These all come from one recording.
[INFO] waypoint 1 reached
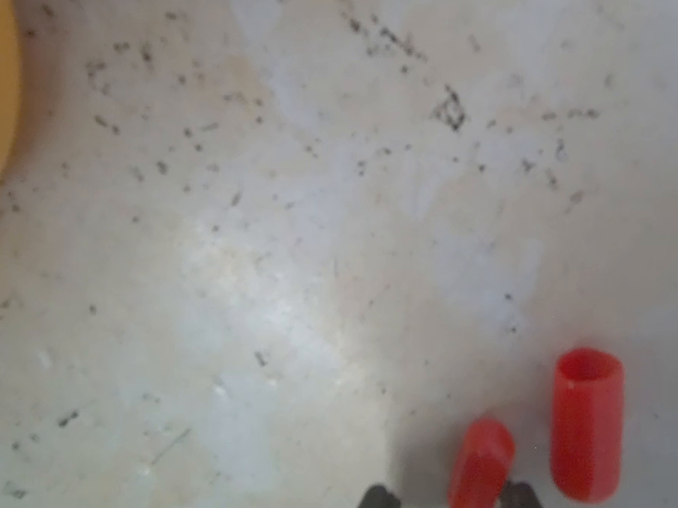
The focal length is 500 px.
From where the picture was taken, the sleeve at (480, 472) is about 3.6 inches away.
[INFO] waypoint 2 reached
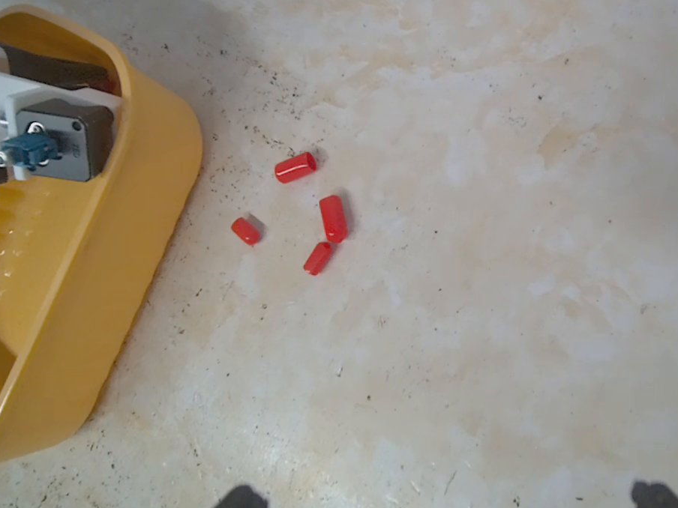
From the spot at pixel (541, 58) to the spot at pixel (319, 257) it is 6.1 inches.
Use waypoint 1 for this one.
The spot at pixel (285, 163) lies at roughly 3.5 inches from the camera.
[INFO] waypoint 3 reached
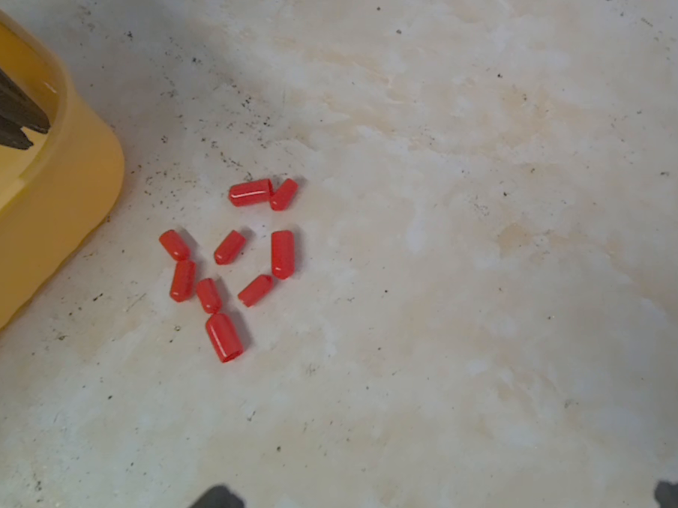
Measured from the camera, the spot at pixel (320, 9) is 13.0 inches away.
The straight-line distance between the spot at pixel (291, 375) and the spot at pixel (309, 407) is 0.7 inches.
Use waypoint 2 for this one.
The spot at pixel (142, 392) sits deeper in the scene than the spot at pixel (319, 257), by 2.5 inches.
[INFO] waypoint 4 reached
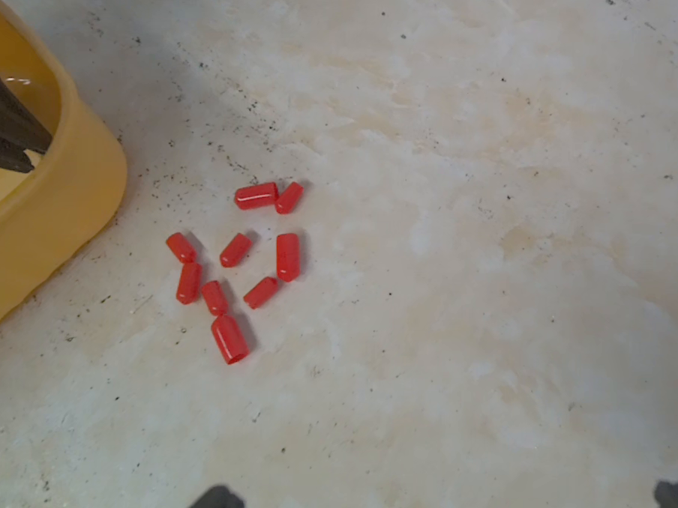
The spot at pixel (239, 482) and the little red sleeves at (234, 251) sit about 4.2 inches from each other.
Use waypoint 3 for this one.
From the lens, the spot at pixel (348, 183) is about 11.5 inches away.
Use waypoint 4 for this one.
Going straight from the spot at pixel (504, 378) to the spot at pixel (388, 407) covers 2.3 inches.
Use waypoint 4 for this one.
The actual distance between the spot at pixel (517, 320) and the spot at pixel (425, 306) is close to 1.9 inches.
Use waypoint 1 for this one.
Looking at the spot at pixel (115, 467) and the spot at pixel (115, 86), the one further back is the spot at pixel (115, 467).
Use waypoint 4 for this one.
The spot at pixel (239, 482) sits 10.5 inches from the camera.
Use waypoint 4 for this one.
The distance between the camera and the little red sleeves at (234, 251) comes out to 11.6 inches.
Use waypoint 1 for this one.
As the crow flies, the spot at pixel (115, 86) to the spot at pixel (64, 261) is 1.3 inches.
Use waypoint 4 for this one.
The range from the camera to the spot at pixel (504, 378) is 9.7 inches.
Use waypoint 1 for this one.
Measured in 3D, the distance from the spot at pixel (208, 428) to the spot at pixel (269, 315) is 1.1 inches.
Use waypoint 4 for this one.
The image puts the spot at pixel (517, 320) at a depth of 9.9 inches.
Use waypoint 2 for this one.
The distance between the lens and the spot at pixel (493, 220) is 9.6 inches.
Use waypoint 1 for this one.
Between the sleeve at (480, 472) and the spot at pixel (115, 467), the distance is 3.1 inches.
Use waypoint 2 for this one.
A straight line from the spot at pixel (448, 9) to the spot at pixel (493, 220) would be 4.6 inches long.
